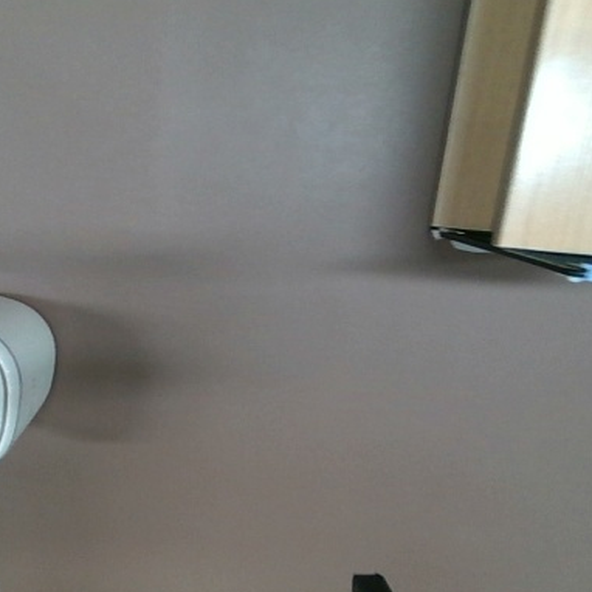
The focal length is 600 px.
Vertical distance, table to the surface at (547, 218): 163 mm.
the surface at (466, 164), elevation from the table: 39 mm.
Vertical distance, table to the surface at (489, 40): 45 mm.
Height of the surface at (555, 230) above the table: 163 mm.
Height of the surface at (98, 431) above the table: 0 mm.
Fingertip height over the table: 436 mm.
